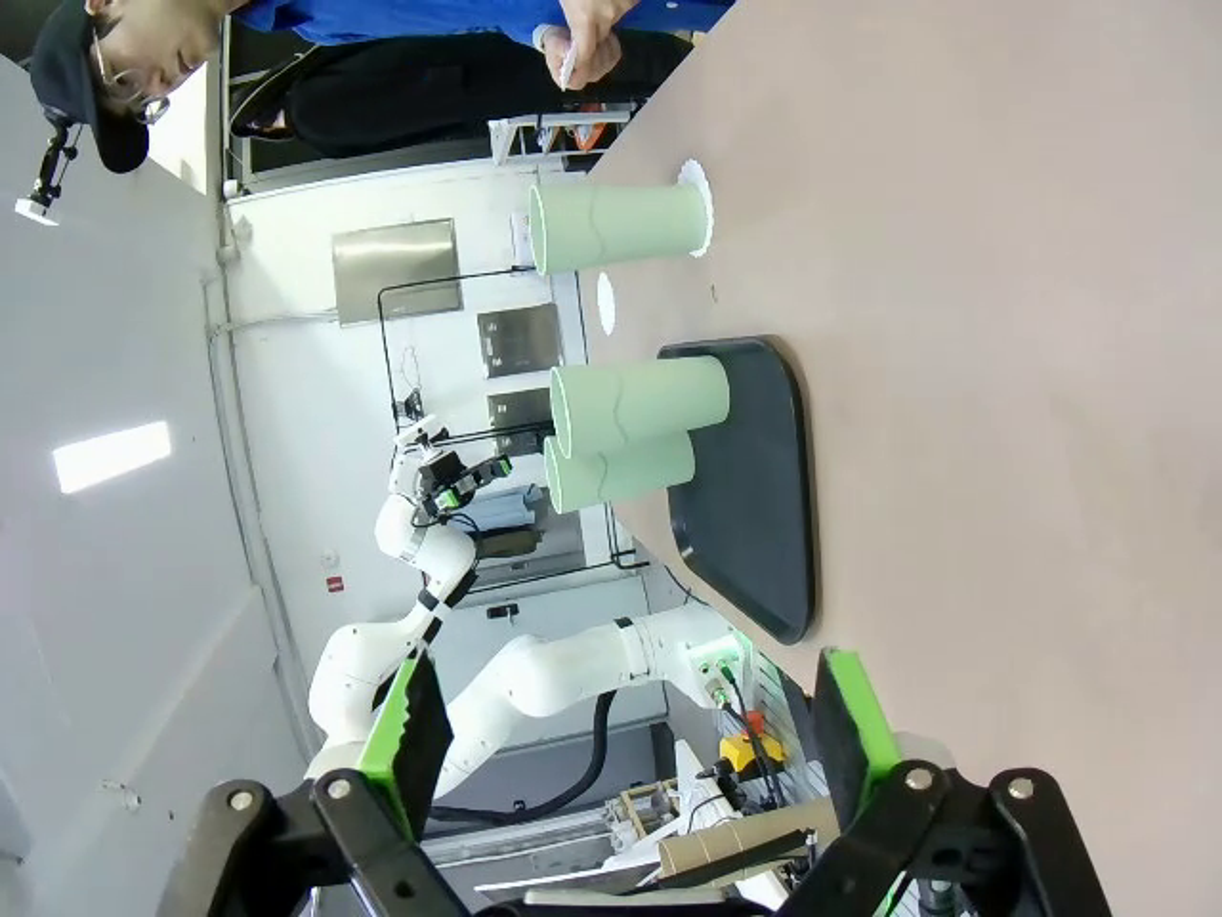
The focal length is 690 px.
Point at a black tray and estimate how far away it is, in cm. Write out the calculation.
Location: (739, 516)
Endpoints: (726, 341), (751, 617)
Apparent span = sqrt((751 - 726)**2 + (617 - 341)**2) = 277 px
Physical span ~ 26.6 cm
Distance from the camera = focal length * physical span / apparent span = 690 * 26.6 / 277 = 66.3 cm
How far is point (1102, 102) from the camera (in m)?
0.203
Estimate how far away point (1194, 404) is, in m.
0.199
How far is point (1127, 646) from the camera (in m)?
0.245
